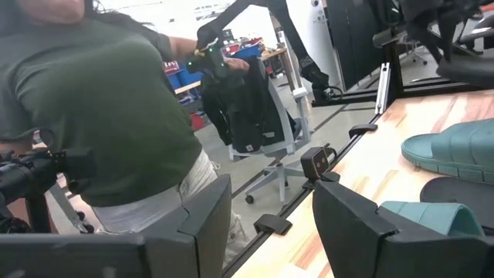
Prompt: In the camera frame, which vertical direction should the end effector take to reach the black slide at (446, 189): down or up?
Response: down

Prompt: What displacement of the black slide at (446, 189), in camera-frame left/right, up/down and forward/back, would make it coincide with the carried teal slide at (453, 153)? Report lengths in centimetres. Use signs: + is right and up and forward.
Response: (1.5, 4.9, 0.7)

